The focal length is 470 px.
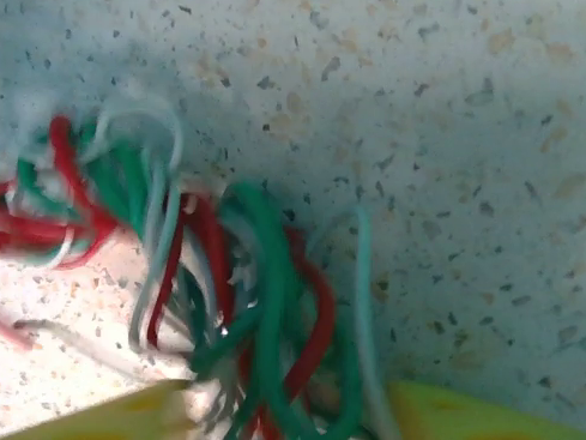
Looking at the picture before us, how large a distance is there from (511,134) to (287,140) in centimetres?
4.1

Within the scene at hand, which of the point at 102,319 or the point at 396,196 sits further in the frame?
the point at 102,319

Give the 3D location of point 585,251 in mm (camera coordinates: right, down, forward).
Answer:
(48, 5, 78)

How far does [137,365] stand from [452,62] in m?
0.10

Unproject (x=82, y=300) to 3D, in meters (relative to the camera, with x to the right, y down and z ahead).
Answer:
(-0.055, 0.021, 0.119)

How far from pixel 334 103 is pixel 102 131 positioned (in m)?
0.06

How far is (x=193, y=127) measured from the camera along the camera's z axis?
0.10 m

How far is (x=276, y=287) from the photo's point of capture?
0.09 meters

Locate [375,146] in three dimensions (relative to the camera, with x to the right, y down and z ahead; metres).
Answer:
(0.015, -0.014, 0.088)

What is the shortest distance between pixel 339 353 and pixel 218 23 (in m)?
0.07

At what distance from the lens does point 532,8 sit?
2.99 inches

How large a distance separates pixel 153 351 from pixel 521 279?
8.3 centimetres

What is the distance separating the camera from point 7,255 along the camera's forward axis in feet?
0.42

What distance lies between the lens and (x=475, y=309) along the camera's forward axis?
8.5cm

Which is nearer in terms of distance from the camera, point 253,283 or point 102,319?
point 253,283

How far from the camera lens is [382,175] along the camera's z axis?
0.09m

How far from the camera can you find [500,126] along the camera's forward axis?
80 mm

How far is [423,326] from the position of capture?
89mm

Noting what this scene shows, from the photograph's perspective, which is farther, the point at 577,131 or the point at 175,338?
the point at 175,338

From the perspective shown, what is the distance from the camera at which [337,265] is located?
3.69 inches

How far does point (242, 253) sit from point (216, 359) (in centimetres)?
2.2
